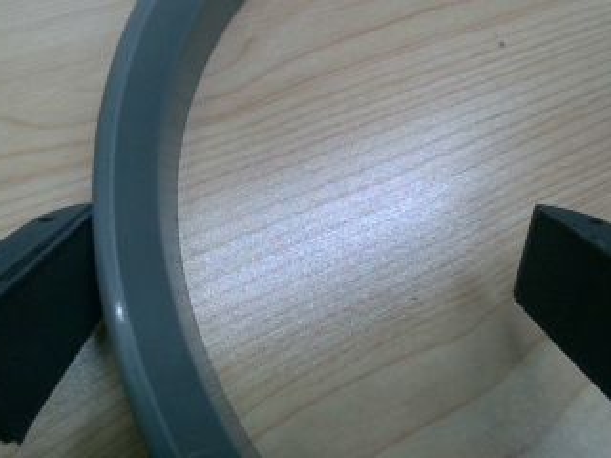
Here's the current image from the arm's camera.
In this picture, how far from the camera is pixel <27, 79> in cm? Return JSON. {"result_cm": 11.3}
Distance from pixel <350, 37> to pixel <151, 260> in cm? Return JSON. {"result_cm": 9.2}
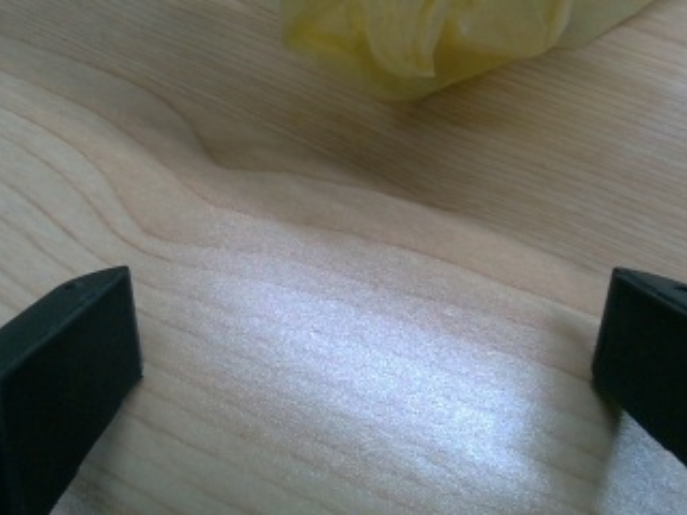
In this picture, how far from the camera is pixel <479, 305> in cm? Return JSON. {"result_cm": 10.5}
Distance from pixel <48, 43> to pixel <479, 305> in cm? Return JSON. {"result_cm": 14.5}
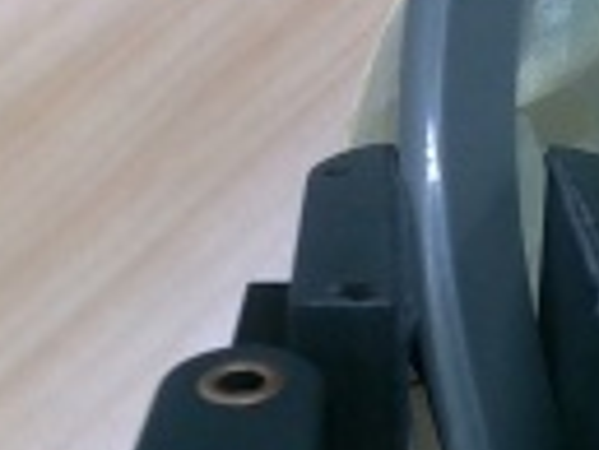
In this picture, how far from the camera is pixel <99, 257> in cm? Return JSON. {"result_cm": 40.4}
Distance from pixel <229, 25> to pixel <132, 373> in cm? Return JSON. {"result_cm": 15.2}
